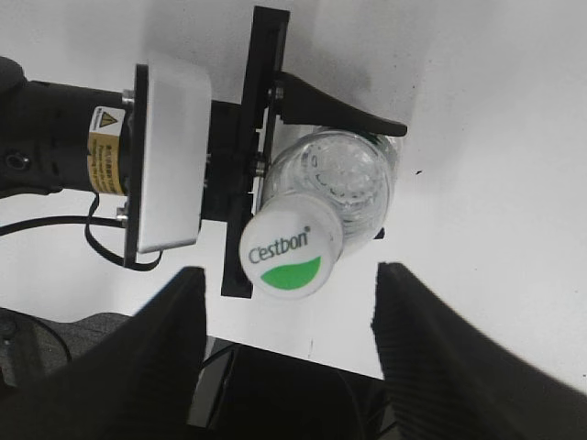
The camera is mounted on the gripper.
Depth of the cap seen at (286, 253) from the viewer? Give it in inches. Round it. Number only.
6
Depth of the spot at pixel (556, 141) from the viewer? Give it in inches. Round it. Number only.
11
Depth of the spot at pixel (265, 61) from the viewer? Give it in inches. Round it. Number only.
9
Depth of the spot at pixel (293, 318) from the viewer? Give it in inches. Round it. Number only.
14
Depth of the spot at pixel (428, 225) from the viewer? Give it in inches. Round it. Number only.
12
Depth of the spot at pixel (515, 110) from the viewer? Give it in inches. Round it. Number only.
11
